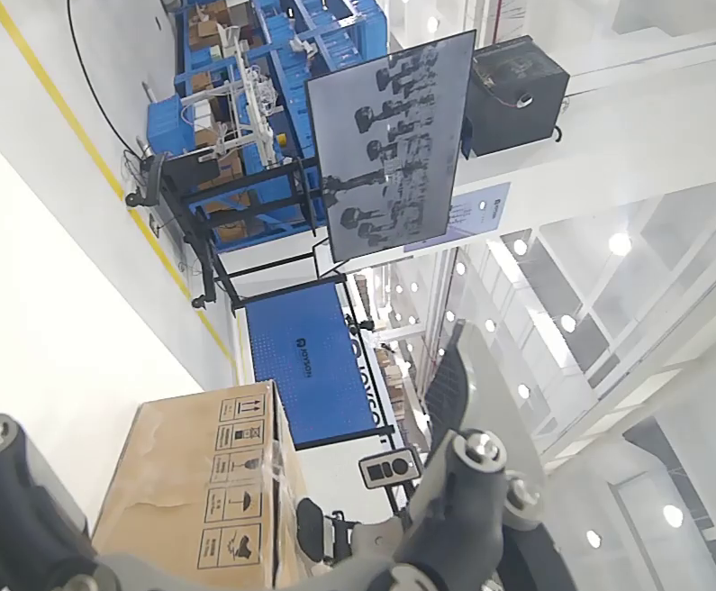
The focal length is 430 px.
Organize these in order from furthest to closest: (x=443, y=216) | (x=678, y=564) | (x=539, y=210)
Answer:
(x=678, y=564), (x=539, y=210), (x=443, y=216)

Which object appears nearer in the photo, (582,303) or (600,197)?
(600,197)

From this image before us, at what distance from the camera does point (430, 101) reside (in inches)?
94.88

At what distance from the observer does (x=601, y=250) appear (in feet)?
17.20

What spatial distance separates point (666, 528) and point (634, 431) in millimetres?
1111

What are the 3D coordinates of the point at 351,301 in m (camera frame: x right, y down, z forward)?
(-0.062, 0.055, 4.153)

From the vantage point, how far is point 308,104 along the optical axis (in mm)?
2187

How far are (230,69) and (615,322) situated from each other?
480.3cm

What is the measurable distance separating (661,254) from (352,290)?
121.41 inches

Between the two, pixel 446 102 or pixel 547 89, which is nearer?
pixel 446 102

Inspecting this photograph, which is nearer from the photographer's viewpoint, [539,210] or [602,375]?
[539,210]

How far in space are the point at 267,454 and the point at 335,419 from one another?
328.6cm

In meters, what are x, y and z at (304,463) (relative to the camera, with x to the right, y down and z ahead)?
(-0.399, 1.318, 3.348)

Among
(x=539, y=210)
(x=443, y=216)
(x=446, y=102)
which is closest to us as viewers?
(x=446, y=102)

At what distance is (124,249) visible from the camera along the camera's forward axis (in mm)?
1904

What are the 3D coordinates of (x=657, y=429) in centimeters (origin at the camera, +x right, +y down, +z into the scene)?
(342.9, 155.3, 571.0)

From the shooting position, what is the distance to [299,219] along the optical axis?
11.620 ft

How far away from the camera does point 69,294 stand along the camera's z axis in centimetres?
35.8

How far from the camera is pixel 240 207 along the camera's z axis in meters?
3.03

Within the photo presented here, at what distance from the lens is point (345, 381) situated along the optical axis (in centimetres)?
370.7

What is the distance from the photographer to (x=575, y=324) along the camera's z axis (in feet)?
19.03

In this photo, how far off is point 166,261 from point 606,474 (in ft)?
20.86

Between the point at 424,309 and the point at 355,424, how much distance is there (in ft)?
10.24
